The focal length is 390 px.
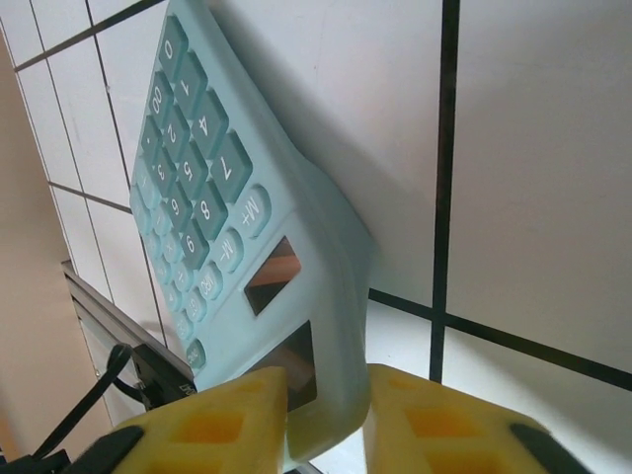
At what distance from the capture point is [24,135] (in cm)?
38.0

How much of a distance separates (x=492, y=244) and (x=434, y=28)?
0.049m

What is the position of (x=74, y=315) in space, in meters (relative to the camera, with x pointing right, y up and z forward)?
(-0.294, -0.090, 0.471)

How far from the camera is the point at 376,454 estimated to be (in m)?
0.069

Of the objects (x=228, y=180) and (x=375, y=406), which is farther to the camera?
(x=228, y=180)

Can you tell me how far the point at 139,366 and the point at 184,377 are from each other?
57 mm

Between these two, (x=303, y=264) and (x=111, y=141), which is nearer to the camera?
(x=303, y=264)

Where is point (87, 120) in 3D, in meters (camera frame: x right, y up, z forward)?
(-0.148, 0.078, 0.251)

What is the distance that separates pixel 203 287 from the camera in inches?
5.62

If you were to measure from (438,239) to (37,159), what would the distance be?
0.440 metres

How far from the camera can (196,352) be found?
0.161 metres

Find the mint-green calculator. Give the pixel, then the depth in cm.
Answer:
(233,223), 11.9 cm

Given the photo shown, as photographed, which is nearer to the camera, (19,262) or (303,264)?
(303,264)

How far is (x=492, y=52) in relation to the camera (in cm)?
7.7

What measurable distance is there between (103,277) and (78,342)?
199 mm

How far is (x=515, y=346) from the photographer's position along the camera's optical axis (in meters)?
0.091

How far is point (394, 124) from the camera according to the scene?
96mm

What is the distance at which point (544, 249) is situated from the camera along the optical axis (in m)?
0.080
